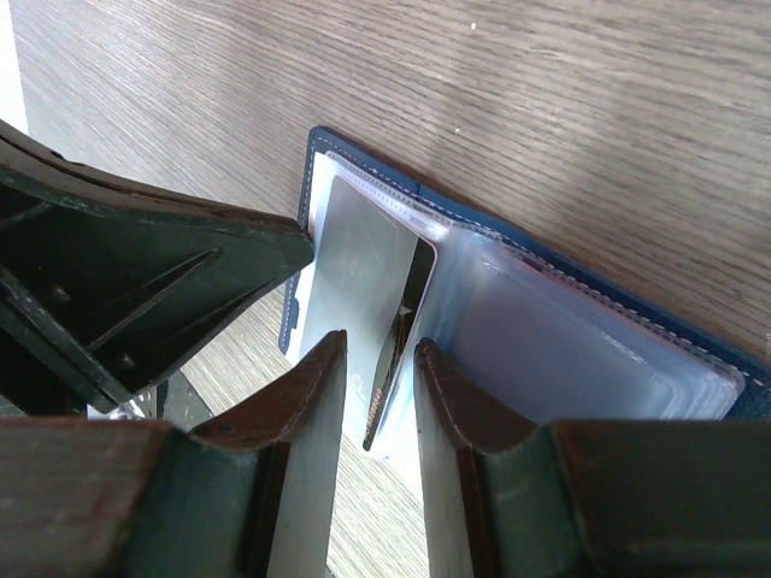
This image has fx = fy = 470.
What is the current distance between the fingertips and the card holder @ column 558, row 342? Tell me briefly.

The card holder @ column 558, row 342 is located 5.6 cm from the end effector's fingertips.

